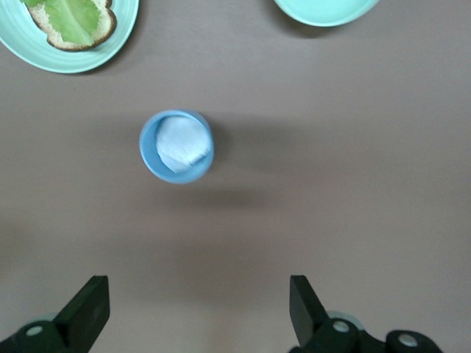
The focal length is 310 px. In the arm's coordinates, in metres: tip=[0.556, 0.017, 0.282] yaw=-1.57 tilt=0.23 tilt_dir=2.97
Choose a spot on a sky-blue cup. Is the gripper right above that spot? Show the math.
Sky-blue cup: pixel (151, 158)
Where the gripper would land: (220, 145)
Error right in the image ≈ -0.078 m
Error up in the image ≈ 0.007 m (measured in the arm's xy plane; from this camera angle, the point appears below the landing spot)
Image right, in the arm's axes = (cos(yaw), sin(yaw)) = (cos(-1.57), sin(-1.57)) = (0.001, -1.000)
Image up, in the arm's axes = (-sin(yaw), cos(yaw)) = (1.000, 0.001)
Move = error right * image right + error up * image up = -0.078 * (0.001, -1.000) + 0.007 * (1.000, 0.001) = (0.007, 0.078) m
Target = tip + move = (0.556, 0.017) + (0.007, 0.078) = (0.563, 0.095) m
Distance to move = sqrt(0.007^2 + 0.078^2) = 0.078 m
Lined up (within 0.02 m)? 0.078 >= 0.02, so no
